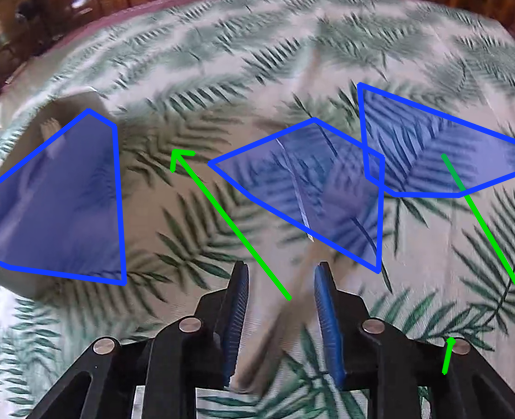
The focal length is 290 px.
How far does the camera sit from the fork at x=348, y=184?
Approximately 7.5 inches
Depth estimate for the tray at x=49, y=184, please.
Approximately 7.6 inches
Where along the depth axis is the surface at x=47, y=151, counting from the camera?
Approximately 11.1 inches
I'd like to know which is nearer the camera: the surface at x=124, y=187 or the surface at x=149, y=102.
The surface at x=124, y=187
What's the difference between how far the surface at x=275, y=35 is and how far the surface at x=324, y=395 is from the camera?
Approximately 8.2 inches
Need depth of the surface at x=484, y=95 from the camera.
Approximately 8.5 inches
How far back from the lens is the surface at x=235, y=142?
Approximately 9.1 inches
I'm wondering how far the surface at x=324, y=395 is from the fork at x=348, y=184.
Approximately 5.4 inches
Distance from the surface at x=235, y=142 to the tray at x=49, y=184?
Approximately 6.5 inches
